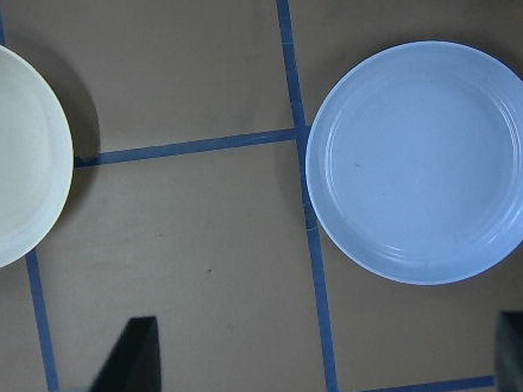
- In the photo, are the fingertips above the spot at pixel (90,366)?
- Yes.
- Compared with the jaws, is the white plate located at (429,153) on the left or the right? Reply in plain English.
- Confirmed: right.
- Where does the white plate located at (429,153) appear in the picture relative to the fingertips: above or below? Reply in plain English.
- The white plate located at (429,153) appears above the fingertips in the picture.
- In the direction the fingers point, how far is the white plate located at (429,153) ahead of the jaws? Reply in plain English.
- Estimated 31.2 centimeters.
